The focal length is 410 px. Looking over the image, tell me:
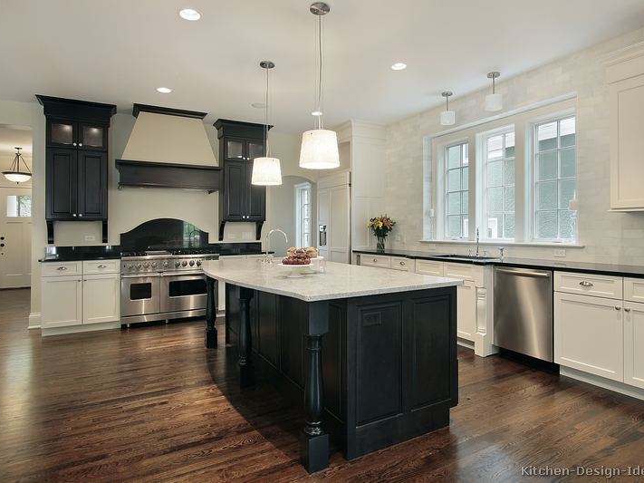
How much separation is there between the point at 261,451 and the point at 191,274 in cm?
386

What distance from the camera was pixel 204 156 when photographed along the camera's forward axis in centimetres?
593

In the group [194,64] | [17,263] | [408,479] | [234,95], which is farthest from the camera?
[17,263]

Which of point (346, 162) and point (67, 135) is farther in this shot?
point (346, 162)

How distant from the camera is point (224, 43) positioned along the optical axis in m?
3.67

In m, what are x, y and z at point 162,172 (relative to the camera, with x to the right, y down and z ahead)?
(-2.19, -0.95, 5.66)

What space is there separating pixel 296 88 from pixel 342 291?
11.2 feet

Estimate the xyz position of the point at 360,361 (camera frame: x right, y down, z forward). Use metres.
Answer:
(0.21, 0.67, 2.26)

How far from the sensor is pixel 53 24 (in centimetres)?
337

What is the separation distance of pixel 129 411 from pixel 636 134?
4.29m

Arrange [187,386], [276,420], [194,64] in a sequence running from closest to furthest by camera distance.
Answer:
[276,420] < [187,386] < [194,64]

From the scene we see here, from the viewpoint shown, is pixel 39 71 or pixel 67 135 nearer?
pixel 39 71

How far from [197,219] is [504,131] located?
455cm

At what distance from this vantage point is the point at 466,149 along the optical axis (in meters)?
5.28

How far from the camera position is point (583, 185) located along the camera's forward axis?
3.73 meters

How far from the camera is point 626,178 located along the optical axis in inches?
123

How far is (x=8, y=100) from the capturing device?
531 centimetres

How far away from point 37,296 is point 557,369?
620 centimetres

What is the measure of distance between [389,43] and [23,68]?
147 inches

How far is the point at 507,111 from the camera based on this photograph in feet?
14.6

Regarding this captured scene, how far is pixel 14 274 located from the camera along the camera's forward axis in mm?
9336

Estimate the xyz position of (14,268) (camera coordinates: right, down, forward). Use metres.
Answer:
(-6.90, 0.61, 9.34)

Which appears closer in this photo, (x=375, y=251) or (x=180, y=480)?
(x=180, y=480)
